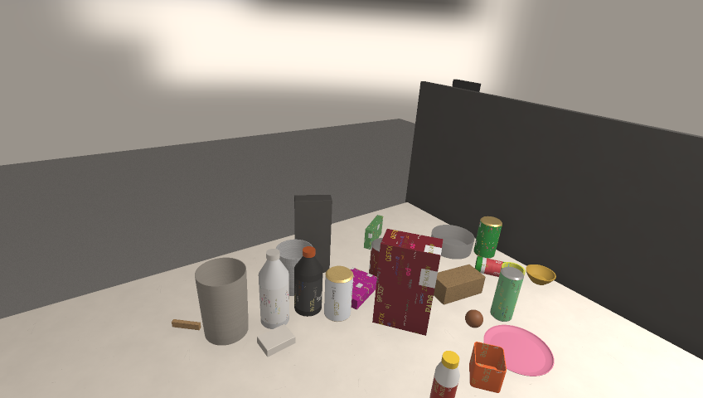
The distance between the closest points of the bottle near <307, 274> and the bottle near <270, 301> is 21 mm.
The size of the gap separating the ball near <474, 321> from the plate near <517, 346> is 17 mm.
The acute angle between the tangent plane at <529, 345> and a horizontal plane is 0°.
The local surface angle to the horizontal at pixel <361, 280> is 0°.
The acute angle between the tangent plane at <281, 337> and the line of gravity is 89°.
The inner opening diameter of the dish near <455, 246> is 135 mm.
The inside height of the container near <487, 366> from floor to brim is 57 mm.
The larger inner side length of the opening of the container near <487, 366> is 64 mm.
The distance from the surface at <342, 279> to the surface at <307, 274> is 84 mm.
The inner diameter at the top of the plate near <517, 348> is 146 mm.
